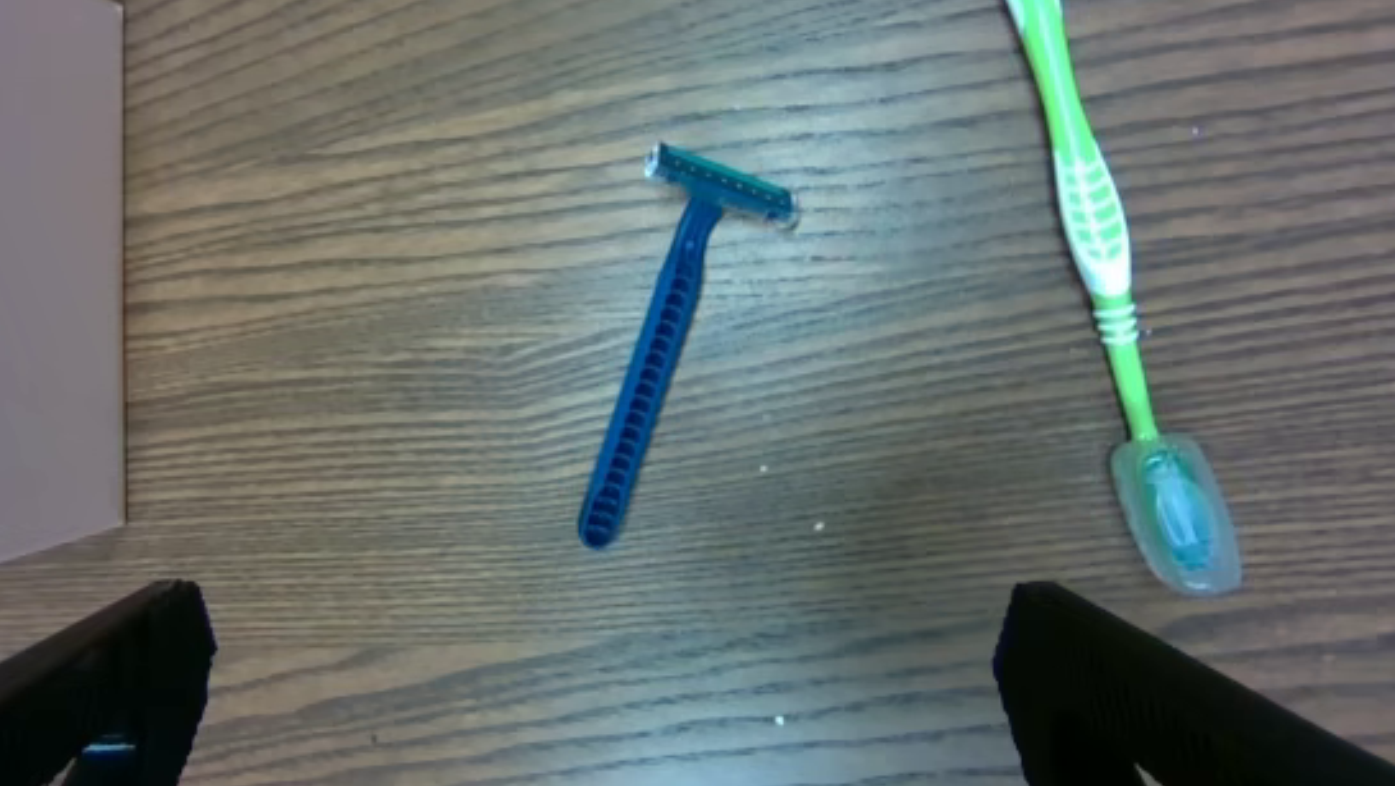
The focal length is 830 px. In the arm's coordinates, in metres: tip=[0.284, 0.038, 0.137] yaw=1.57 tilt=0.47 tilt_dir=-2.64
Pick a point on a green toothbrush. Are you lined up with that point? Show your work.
Green toothbrush: at (1171, 495)
Where the gripper would land: (718, 441)
Offset right in the picture ≈ 0.106 m
Offset up in the picture ≈ -0.005 m
Picture right, in the arm's axes = (cos(yaw), sin(yaw)) = (cos(1.57), sin(1.57)) = (0.001, 1.000)
Picture up, in the arm's axes = (-sin(yaw), cos(yaw)) = (-1.000, 0.001)
Move = offset right × picture right + offset up × picture up = 0.106 × (0.001, 1.000) + (-0.005) × (-1.000, 0.001) = (0.005, 0.106) m
New position = tip + move = (0.284, 0.038) + (0.005, 0.106) = (0.289, 0.144) m
Length of the move = √(0.005² + 0.106²) = 0.106 m
Lined up (within 0.02 m)? 0.106 ≥ 0.02, so no
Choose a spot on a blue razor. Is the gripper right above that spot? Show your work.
Blue razor: at (720, 188)
Where the gripper would land: (718, 441)
Offset right in the picture ≈ 0.001 m
Offset up in the picture ≈ 0.071 m
Picture right, in the arm's axes = (cos(yaw), sin(yaw)) = (cos(1.57), sin(1.57)) = (0.001, 1.000)
Picture up, in the arm's axes = (-sin(yaw), cos(yaw)) = (-1.000, 0.001)
Move = offset right × picture right + offset up × picture up = 0.001 × (0.001, 1.000) + 0.071 × (-1.000, 0.001) = (-0.071, 0.001) m
New position = tip + move = (0.284, 0.038) + (-0.071, 0.001) = (0.213, 0.039) m
Length of the move = √((-0.071)² + 0.001²) = 0.071 m
Lined up (within 0.02 m)? 0.071 ≥ 0.02, so no
